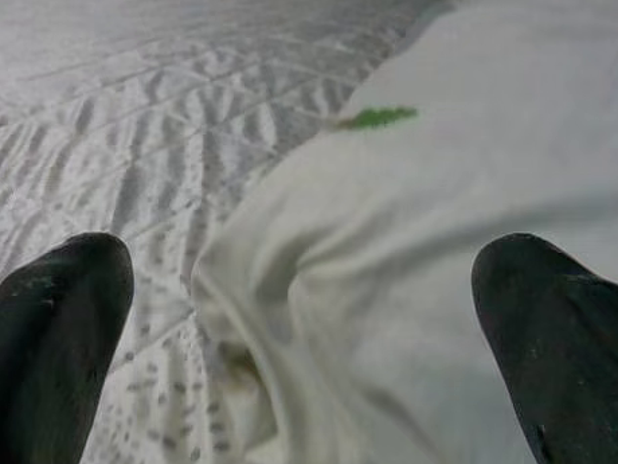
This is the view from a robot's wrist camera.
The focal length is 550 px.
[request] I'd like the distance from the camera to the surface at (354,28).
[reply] Roughly 809 mm from the viewpoint.
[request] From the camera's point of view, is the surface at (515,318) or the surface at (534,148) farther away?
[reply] The surface at (534,148) is further away.
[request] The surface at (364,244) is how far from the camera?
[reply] About 244 mm.
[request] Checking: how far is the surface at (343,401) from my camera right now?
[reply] That's 255 mm.
